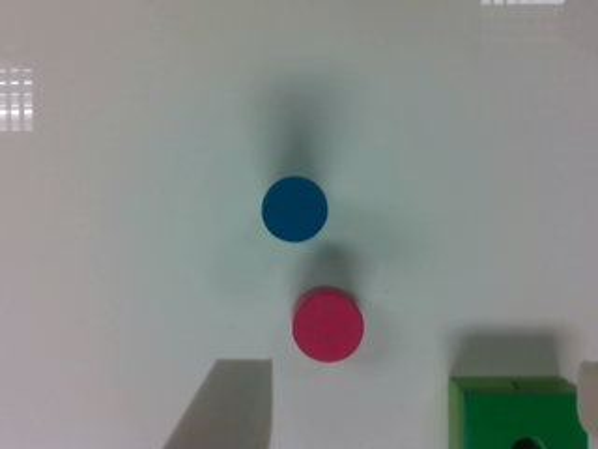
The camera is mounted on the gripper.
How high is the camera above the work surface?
The camera is at 30.4 cm.
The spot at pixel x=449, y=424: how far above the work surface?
It's 0.0 cm up.
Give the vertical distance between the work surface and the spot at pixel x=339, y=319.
It's 2.6 cm up.
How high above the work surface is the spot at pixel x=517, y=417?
Its height is 3.1 cm.
